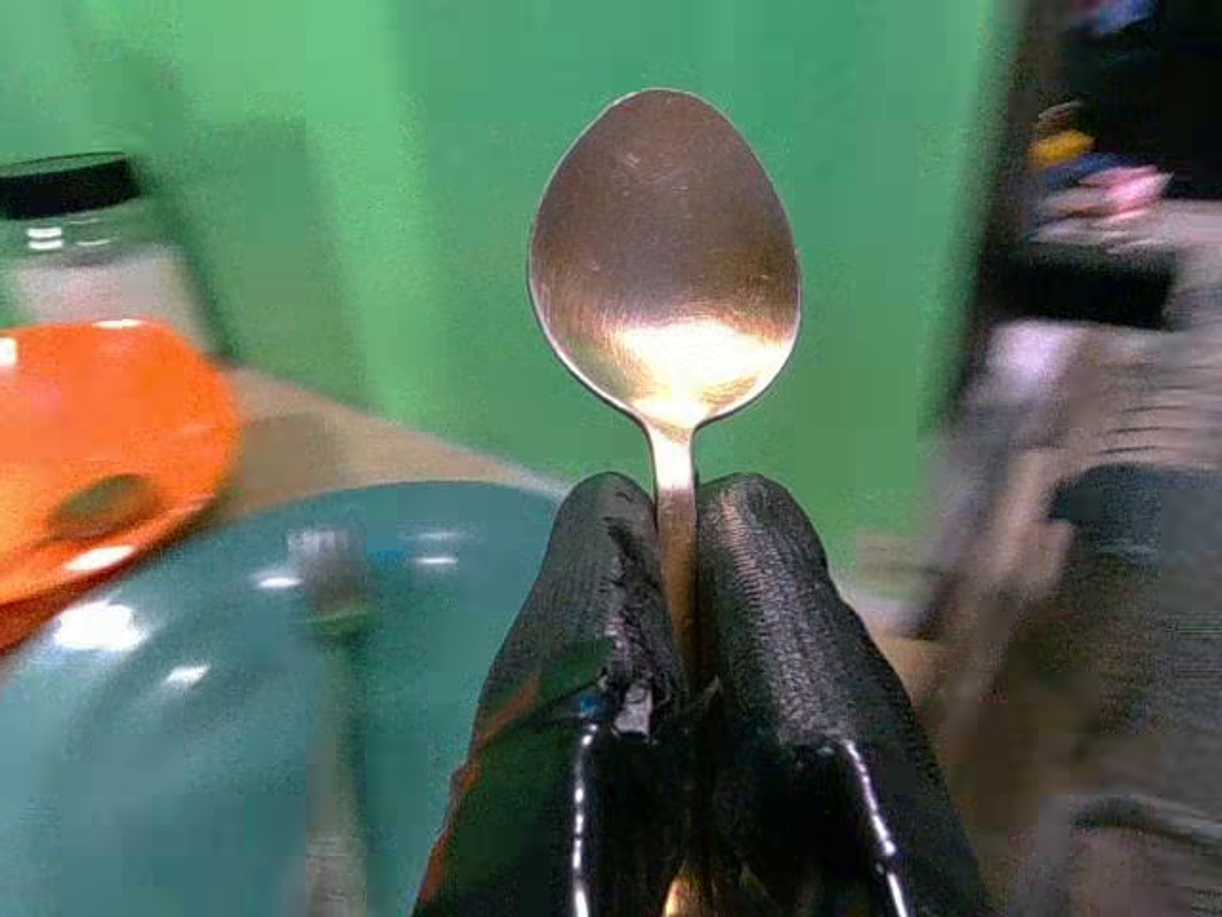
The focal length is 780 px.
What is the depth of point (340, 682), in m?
0.273
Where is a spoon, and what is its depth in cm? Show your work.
Location: (665, 266)
Endpoints: (597, 394), (798, 306)
Apparent span = sqrt((798 - 597)^2 + (394 - 306)^2) = 219 px
Physical span ≈ 3.5 cm
Distance from the camera = focal length * physical span / apparent span = 780 * 3.5 / 219 = 12.5 cm
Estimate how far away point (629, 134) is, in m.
0.123
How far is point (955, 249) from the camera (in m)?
0.228
